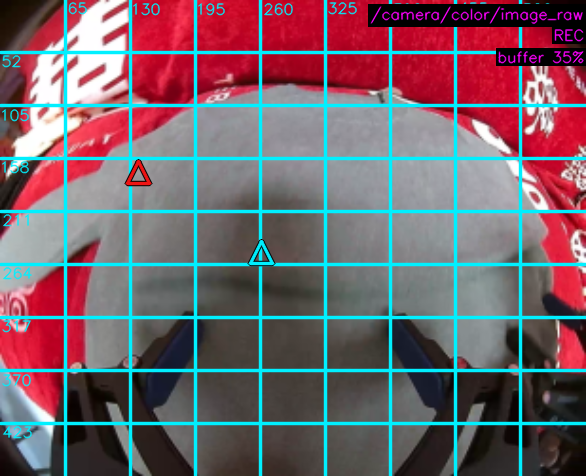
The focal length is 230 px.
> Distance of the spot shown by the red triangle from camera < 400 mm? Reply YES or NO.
YES
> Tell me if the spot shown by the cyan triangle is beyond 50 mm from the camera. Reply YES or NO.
YES
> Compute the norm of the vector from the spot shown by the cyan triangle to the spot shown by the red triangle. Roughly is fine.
135 mm
